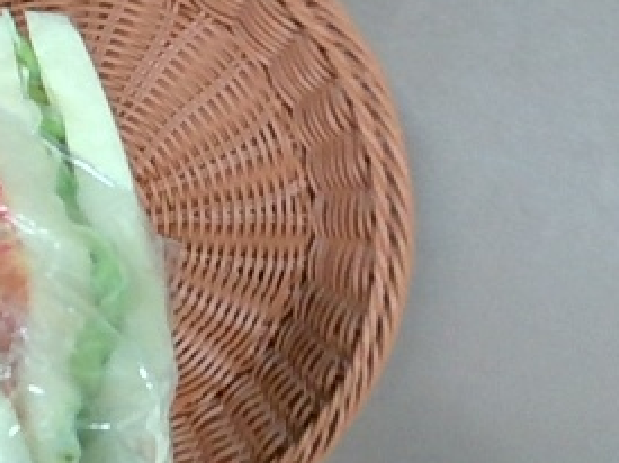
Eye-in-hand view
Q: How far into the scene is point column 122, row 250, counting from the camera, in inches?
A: ~6.0 in
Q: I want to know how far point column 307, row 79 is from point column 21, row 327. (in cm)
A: ~23.5 cm
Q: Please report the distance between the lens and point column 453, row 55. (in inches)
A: ~15.3 in
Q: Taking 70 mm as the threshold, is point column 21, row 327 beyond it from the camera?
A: yes
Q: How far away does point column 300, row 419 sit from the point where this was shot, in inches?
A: ~14.7 in
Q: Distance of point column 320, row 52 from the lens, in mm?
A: ~337 mm
